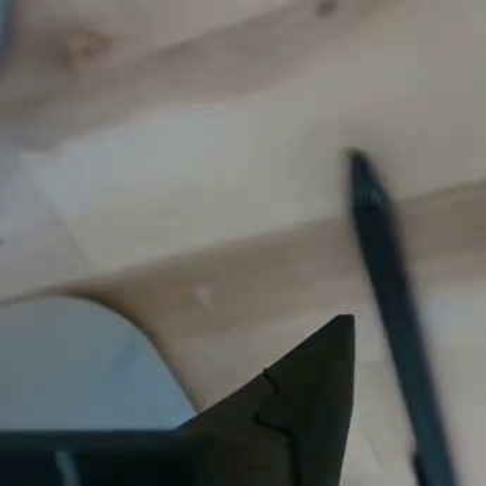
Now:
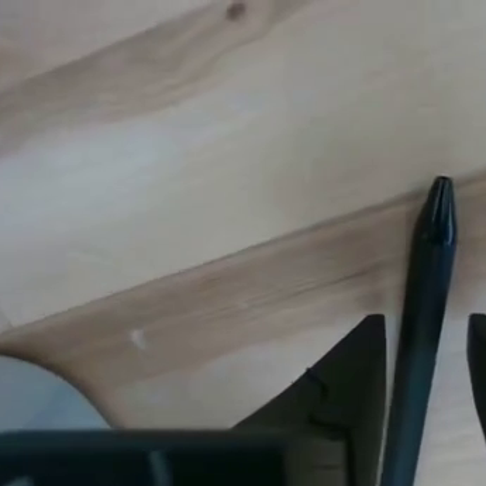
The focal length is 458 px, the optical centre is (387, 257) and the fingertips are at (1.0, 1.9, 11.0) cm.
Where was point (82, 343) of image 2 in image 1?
[155, 293]
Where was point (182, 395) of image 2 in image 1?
[235, 353]
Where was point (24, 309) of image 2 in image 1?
[107, 260]
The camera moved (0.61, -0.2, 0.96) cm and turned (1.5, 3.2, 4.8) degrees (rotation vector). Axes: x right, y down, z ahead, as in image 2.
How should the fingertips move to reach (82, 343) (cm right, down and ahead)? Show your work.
Match in image 1: (155, 293)
Lens distortion: small
Corrected for the turn = (155, 293) rotated by (-1.5, -3.2, -4.8) degrees = (126, 327)
Shift in x = 126 − 82 = 44 px
Pixels from centre = 126 − 387 = -261 px
Depth = (focal length × move right − pixels from centre × move ahead) ÷ shift = (458 × 0.61 − (-261) × 0.96) ÷ 44 = (279.38 − (-250.56)) ÷ 44 = 529.94 ÷ 44 = 12.0 cm
Right of the camera = (x − centre x) × depth ÷ focal length = (82 − 387) × 12.0 ÷ 458 = -8.0 cm
Down from the camera = (y − centre y) × depth ÷ focal length = (343 − 257) × 12.0 ÷ 458 = 2.3 cm
Offset = (right, down, depth) − fingertips = (-8.0, 2.3, 12.0) − (1.0, 1.9, 11.0) = (-9.0, 0.4, 1.0) cm
Would the fingertips close on that exact spot? no
